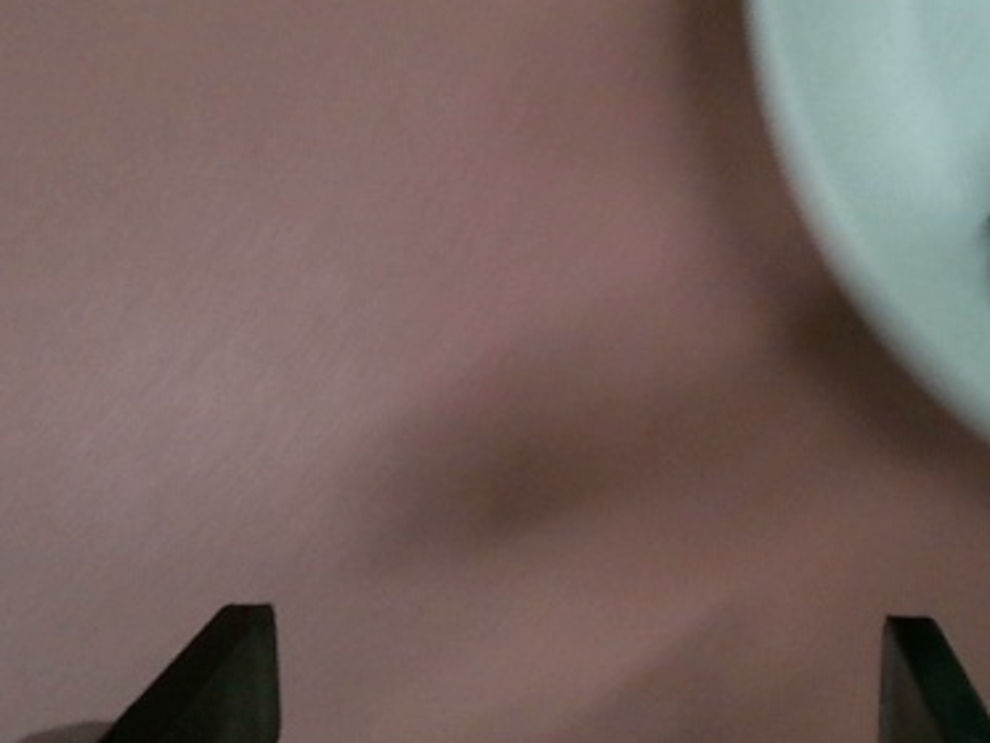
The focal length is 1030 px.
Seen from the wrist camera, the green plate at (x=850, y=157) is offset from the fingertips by 0.047 m right.
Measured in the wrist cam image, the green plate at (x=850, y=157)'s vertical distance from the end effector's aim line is 0.081 m up.
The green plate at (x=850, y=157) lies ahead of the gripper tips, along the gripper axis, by 0.027 m.
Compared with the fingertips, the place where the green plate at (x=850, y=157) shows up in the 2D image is higher.
